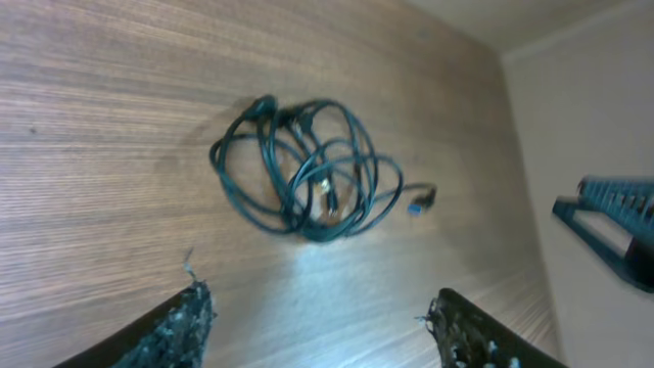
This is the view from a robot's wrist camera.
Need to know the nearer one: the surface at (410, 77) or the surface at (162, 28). the surface at (162, 28)
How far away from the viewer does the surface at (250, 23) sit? 350 mm
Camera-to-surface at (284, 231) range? 330 mm
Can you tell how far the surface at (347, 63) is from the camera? 439 mm
